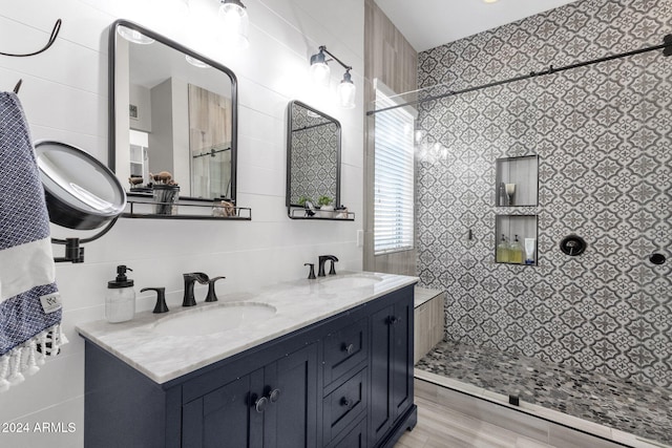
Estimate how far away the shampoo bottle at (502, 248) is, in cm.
256.6
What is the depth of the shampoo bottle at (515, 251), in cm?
255.3
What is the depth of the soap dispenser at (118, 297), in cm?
98.9
